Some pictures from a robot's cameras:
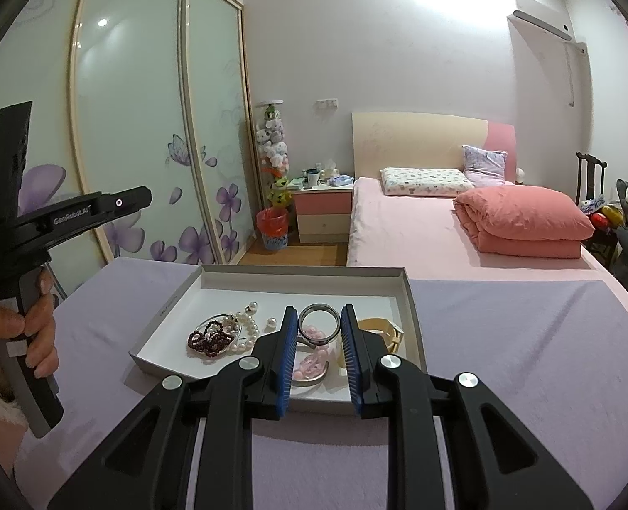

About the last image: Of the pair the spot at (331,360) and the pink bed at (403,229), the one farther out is the pink bed at (403,229).
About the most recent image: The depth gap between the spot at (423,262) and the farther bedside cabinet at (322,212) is 0.99 m.
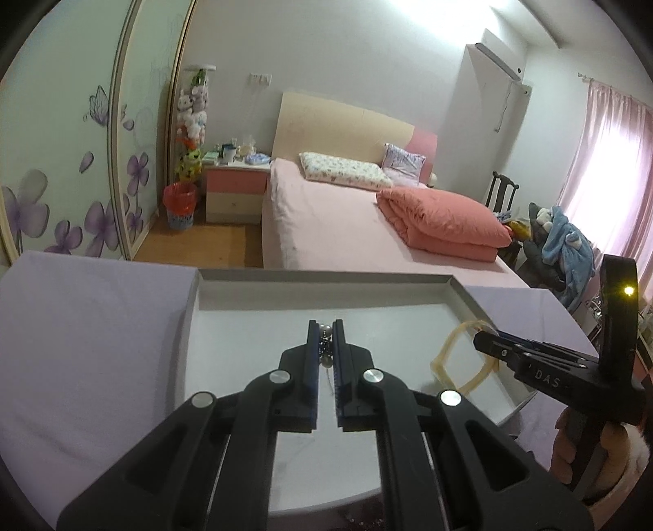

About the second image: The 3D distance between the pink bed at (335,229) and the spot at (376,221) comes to 0.30 m.
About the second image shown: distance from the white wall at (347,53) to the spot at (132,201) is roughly 1.88 m
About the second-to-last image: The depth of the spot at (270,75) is 1.77 m.
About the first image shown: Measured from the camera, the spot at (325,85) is 1.75 m away.
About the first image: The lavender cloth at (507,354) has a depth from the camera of 0.22 m.
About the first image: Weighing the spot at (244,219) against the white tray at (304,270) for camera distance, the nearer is the white tray at (304,270).
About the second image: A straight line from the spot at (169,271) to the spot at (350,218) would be 1.07 m long.
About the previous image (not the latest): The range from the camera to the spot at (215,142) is 1.54 m.
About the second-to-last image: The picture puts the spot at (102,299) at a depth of 0.38 m.
